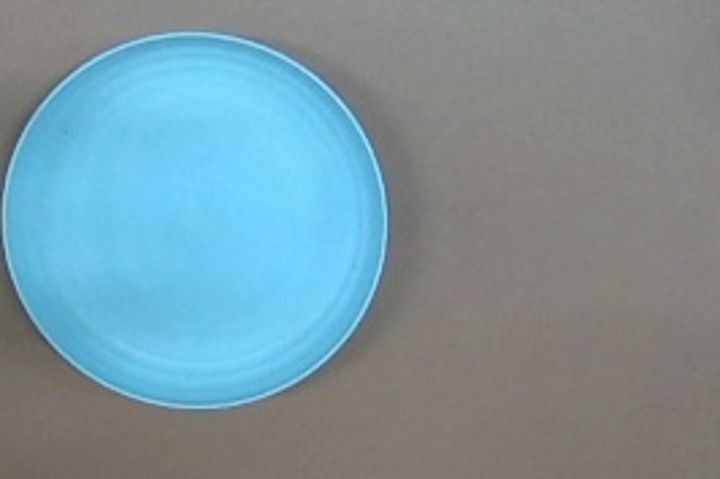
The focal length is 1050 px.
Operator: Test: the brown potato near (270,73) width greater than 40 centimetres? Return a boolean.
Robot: no brown potato in this image
